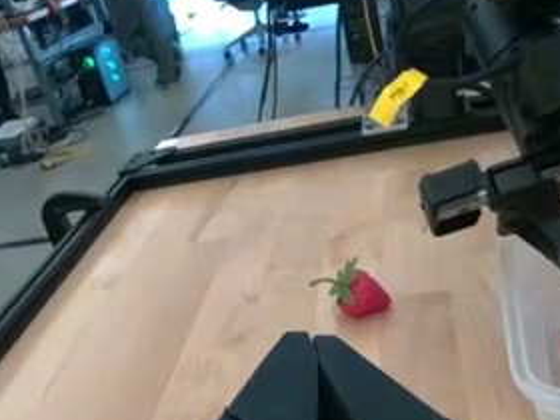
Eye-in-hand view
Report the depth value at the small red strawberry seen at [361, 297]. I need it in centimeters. It's 43.7 cm away.
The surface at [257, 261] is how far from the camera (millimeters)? Looks like 549 mm.
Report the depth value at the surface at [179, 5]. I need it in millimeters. Roughly 4985 mm from the viewpoint.
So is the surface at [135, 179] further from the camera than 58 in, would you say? no
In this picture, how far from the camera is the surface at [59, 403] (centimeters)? Roughly 43.3 cm from the viewpoint.
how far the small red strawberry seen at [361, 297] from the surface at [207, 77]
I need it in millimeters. They're about 4447 mm apart.
